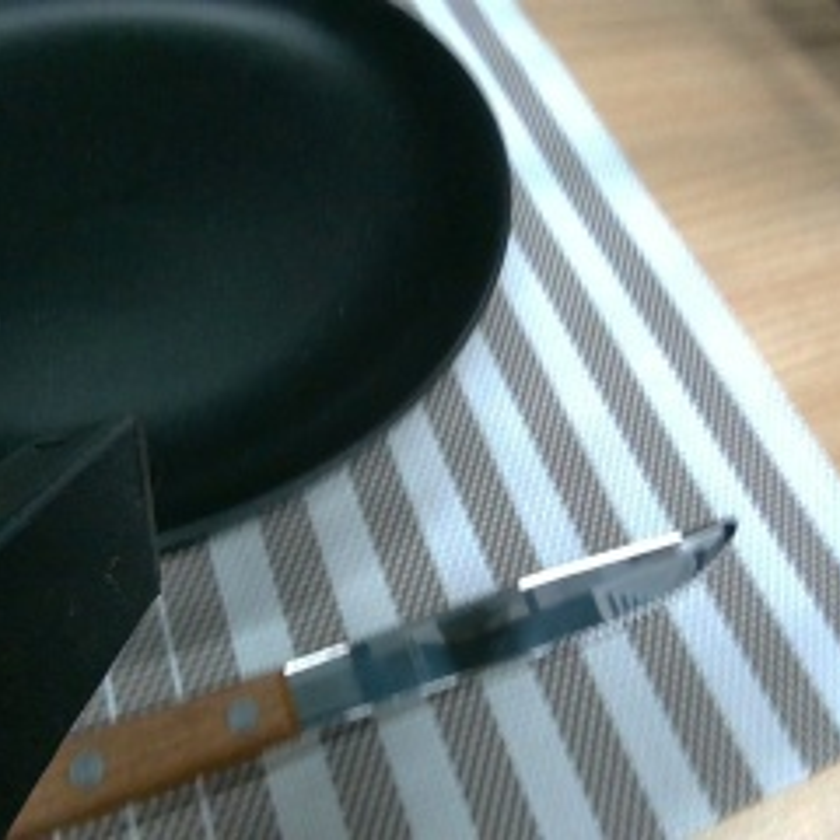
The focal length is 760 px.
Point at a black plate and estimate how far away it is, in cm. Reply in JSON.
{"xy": [78, 211], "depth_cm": 20.2}
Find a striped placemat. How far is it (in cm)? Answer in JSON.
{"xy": [607, 428], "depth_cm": 19.1}
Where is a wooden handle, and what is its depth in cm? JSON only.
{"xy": [117, 761], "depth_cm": 13.3}
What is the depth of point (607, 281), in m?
0.216
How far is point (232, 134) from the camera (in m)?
0.220
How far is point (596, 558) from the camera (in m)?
0.172
